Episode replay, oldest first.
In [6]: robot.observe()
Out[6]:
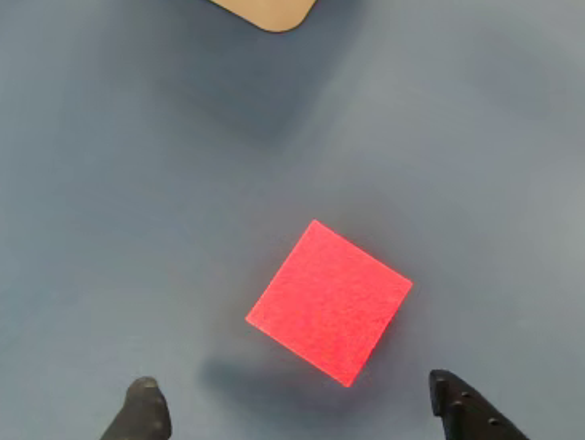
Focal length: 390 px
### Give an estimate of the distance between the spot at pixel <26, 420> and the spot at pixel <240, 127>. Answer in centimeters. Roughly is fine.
around 14 cm

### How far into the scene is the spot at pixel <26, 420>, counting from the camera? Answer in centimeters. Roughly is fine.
around 17 cm

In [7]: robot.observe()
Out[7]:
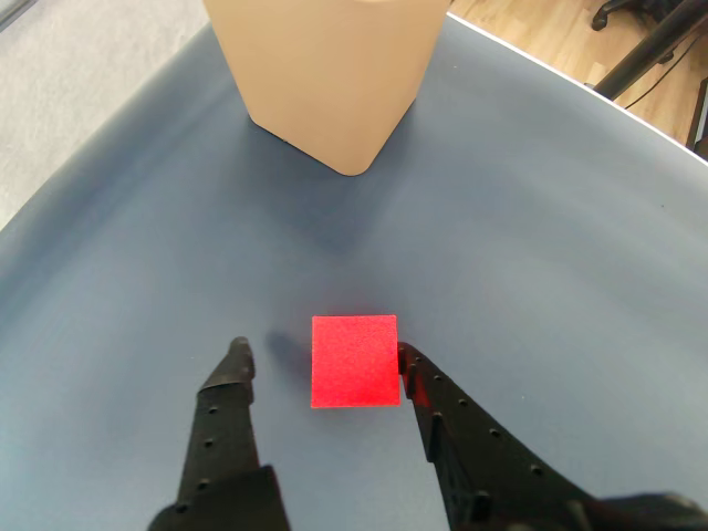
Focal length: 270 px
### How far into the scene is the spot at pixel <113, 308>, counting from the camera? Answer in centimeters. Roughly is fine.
around 14 cm

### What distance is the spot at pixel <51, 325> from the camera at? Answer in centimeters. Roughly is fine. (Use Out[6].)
around 17 cm

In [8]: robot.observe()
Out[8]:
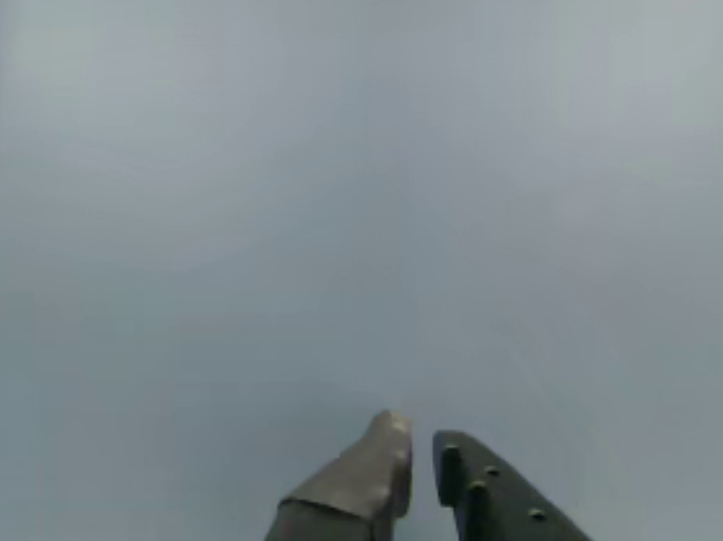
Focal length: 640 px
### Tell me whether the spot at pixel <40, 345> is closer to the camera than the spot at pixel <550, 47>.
yes

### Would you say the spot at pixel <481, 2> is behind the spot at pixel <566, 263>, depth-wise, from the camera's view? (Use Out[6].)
yes

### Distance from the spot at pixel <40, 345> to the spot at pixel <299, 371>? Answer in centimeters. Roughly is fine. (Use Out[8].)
around 7 cm

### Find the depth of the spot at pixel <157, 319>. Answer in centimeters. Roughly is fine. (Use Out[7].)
around 14 cm

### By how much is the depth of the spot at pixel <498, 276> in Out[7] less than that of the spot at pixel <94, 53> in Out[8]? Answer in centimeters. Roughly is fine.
3 cm

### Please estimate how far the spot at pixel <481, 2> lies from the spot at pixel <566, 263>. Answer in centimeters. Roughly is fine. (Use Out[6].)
around 13 cm

